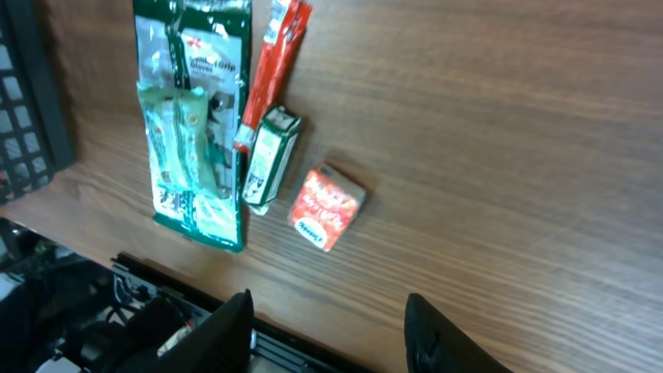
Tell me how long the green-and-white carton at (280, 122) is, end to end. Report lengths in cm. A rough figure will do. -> roughly 10 centimeters
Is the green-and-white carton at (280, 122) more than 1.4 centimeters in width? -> yes
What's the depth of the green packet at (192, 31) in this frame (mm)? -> roughly 311 millimeters
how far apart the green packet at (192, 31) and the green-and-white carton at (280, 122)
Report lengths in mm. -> roughly 121 millimeters
